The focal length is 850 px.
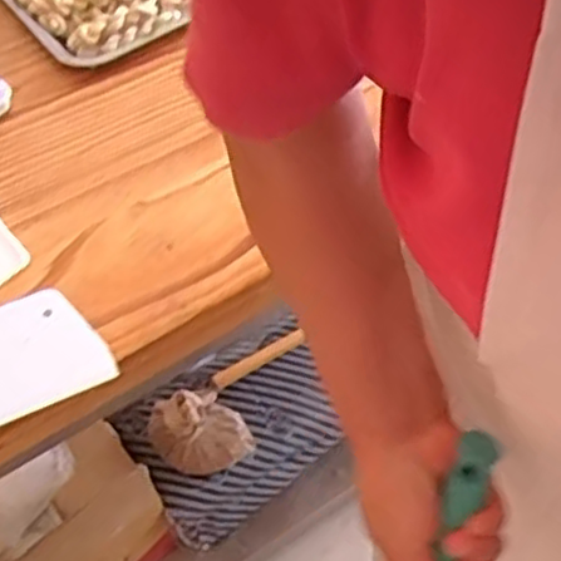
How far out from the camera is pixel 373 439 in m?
0.450

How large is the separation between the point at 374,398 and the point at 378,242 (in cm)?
8.3

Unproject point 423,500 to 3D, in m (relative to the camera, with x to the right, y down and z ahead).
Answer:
(0.078, 0.120, 0.460)

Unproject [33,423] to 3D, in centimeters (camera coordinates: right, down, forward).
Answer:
(-18.8, 10.9, 65.7)

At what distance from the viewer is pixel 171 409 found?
104.9 centimetres

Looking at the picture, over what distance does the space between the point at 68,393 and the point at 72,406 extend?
16 millimetres

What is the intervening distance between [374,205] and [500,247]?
0.220m

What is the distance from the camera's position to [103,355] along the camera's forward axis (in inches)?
26.23

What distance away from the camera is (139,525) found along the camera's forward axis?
1.059 m

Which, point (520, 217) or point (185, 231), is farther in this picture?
point (185, 231)

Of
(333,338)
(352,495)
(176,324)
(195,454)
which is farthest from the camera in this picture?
(352,495)

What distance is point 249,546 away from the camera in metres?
1.180

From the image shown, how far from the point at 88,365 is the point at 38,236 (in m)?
0.138

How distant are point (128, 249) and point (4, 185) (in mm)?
136

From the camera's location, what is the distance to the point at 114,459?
0.996m

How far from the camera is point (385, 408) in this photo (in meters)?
0.449

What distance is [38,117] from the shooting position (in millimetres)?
827

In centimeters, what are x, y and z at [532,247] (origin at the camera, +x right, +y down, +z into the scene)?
(7.0, -0.9, 23.3)

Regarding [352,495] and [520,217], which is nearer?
[520,217]

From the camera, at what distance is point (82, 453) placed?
0.971 metres

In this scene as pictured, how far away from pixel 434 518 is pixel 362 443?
63 millimetres

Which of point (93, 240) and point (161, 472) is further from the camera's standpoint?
point (161, 472)

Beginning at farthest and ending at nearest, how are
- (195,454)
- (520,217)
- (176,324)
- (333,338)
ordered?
(195,454)
(176,324)
(333,338)
(520,217)
